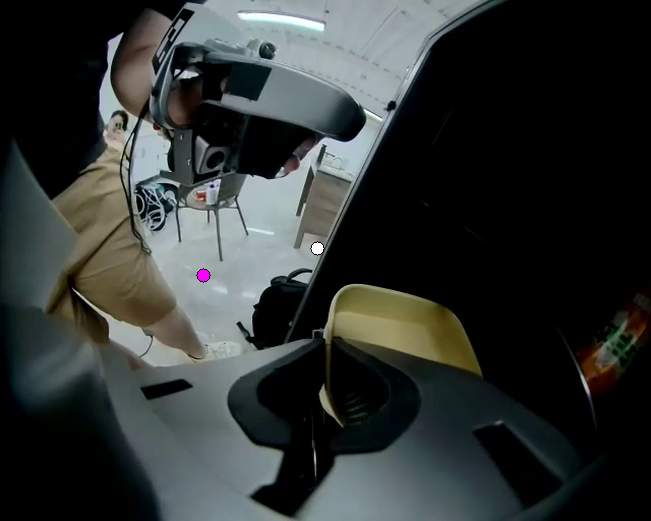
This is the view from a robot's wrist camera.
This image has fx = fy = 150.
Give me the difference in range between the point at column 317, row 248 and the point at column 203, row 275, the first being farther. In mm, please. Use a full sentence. From the camera, the point at column 317, row 248 is more distant than the point at column 203, row 275 by 623 millimetres.
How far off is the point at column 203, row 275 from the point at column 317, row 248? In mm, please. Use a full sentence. A string stretched from the point at column 317, row 248 to the point at column 203, row 275 would measure 1076 millimetres.
